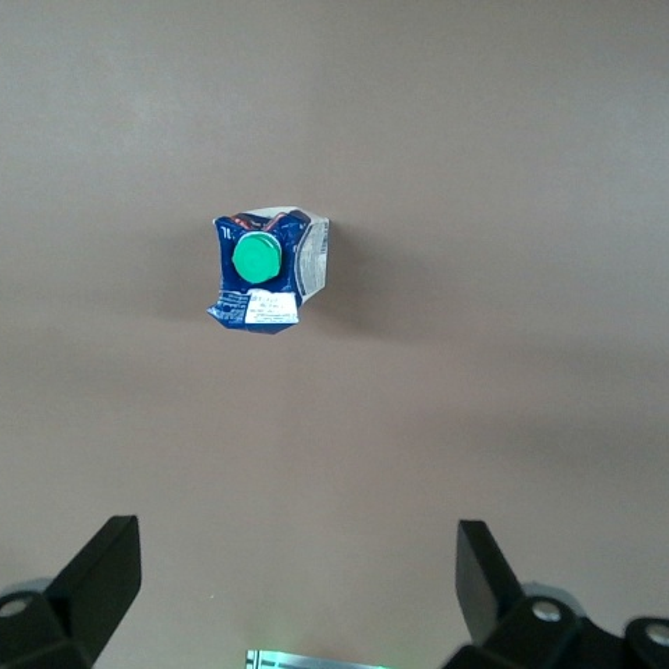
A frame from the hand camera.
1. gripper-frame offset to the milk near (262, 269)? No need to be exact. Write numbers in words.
thirty-eight millimetres left, eighty-one millimetres up, two hundred six millimetres forward
